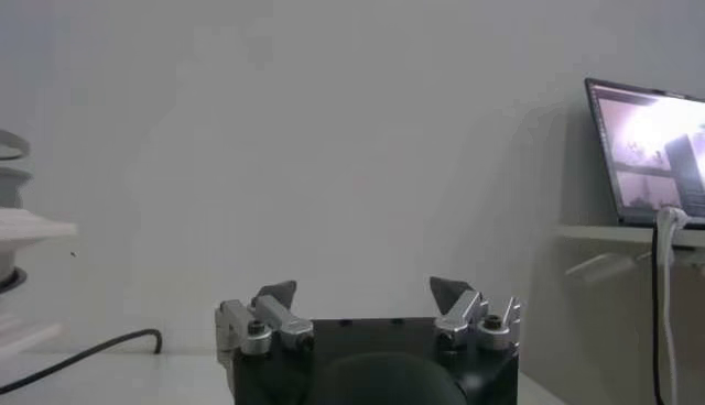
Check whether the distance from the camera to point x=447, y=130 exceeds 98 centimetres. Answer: no
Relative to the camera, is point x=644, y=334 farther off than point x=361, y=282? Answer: yes
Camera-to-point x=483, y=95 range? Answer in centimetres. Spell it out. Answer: sixty-four centimetres
